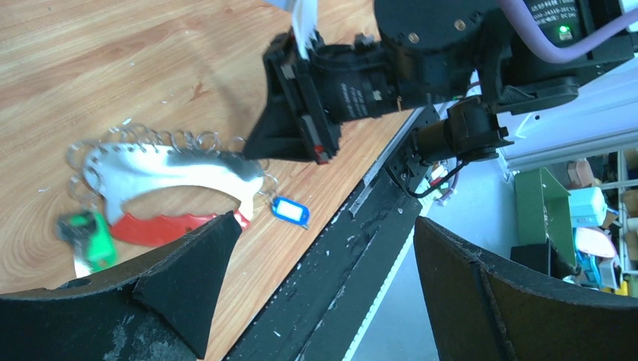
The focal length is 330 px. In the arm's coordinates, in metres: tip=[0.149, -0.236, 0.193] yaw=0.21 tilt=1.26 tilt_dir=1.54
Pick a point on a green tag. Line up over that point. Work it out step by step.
Green tag: pixel (86, 233)
Where the gripper would land: (194, 247)
Gap right in the image: about -0.082 m
Gap up in the image: about 0.004 m
Image right, in the arm's axes = (cos(yaw), sin(yaw)) = (cos(0.21), sin(0.21)) = (0.978, 0.208)
Image up, in the arm's axes = (-sin(yaw), cos(yaw)) = (-0.208, 0.978)
Move = gap right * image right + gap up * image up = -0.082 * (0.978, 0.208) + 0.004 * (-0.208, 0.978) = (-0.081, -0.013) m
New position = tip + move = (0.149, -0.236) + (-0.081, -0.013) = (0.068, -0.249) m
Distance to move = sqrt((-0.081)^2 + (-0.013)^2) = 0.082 m
Lined up before moving (within 0.02 m)? 0.082 >= 0.02, so no
